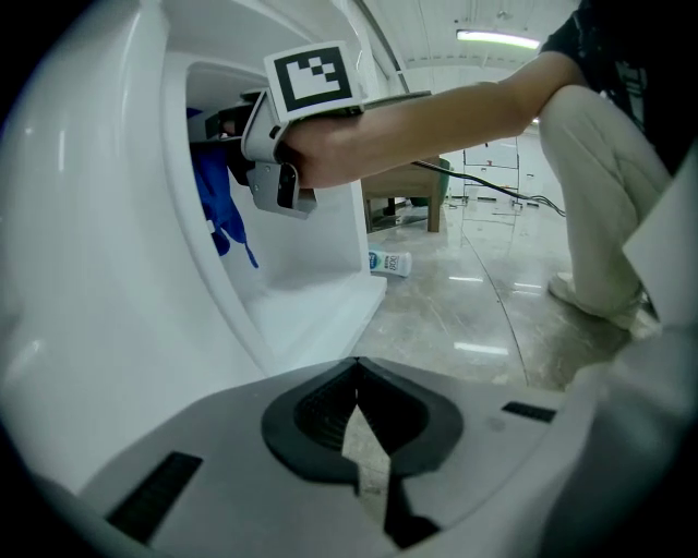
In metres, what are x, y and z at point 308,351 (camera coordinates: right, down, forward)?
(-0.055, 0.095, 0.198)

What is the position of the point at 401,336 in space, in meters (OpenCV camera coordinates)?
(0.089, 0.102, 0.271)

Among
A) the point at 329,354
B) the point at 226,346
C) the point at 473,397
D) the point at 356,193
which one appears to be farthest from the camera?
the point at 356,193

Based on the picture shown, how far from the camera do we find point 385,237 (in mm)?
872

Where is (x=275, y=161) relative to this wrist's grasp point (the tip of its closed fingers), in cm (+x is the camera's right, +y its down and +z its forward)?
(-7.3, -15.5, 0.8)

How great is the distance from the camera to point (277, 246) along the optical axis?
13.24 inches

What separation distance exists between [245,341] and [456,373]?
0.857ft

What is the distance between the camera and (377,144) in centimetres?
10.7

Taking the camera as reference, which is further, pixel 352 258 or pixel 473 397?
pixel 352 258

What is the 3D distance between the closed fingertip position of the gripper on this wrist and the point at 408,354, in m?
0.166

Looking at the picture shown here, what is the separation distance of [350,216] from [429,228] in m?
0.756

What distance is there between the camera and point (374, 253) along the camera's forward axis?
476 mm

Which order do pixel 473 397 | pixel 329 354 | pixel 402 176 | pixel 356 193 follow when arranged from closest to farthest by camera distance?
pixel 473 397
pixel 329 354
pixel 356 193
pixel 402 176

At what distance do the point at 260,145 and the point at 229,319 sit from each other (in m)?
0.139

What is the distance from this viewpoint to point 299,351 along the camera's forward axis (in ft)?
0.640

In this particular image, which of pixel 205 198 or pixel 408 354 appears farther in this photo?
pixel 408 354

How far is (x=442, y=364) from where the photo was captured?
20.9 cm

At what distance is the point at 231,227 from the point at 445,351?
354 millimetres

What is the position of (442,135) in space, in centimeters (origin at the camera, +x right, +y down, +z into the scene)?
(6.8, -10.7, 9.1)

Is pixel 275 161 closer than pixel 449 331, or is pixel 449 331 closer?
pixel 275 161

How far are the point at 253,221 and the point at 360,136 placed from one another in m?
0.264

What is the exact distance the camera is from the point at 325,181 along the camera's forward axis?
0.144m

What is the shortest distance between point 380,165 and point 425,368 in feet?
0.848

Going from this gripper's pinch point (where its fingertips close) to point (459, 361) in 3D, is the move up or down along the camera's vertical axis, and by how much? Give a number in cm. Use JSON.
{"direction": "down", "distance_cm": 7.3}

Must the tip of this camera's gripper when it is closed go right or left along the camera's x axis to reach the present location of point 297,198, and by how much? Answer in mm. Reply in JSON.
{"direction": "left", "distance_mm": 63}

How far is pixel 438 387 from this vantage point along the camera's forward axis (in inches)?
2.44

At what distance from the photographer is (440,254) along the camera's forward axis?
1.859 feet
